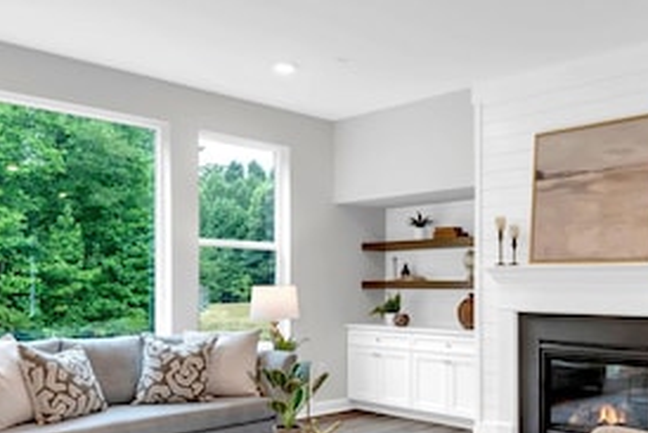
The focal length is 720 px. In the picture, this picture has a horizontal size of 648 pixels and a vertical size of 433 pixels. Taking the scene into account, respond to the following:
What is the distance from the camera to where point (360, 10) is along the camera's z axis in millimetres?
4242

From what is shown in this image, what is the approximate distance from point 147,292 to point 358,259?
7.05ft

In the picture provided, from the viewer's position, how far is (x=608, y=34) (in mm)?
4387

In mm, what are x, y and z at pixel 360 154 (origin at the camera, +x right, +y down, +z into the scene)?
(362, -536, 6620)

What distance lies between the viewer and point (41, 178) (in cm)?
526

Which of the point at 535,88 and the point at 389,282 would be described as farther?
the point at 389,282

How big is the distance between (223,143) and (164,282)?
4.34 ft

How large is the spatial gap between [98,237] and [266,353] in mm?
1518

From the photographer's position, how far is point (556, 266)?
477cm

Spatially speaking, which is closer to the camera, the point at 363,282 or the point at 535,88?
the point at 535,88

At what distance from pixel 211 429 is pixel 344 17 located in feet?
8.60

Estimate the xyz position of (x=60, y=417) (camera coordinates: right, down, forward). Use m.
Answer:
(-1.45, 1.14, 4.12)

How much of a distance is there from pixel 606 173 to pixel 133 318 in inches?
142

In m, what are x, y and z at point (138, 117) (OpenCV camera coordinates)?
(-1.35, -0.71, 5.70)

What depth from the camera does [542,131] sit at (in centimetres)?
507

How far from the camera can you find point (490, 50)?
4785 mm

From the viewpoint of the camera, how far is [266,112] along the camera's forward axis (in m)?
6.45

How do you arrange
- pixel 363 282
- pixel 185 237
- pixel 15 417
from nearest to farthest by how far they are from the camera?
pixel 15 417
pixel 185 237
pixel 363 282

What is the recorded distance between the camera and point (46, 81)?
5260mm

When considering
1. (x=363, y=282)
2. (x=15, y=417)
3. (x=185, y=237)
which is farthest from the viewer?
(x=363, y=282)

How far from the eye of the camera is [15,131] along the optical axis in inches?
204

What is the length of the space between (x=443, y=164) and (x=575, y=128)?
1266mm
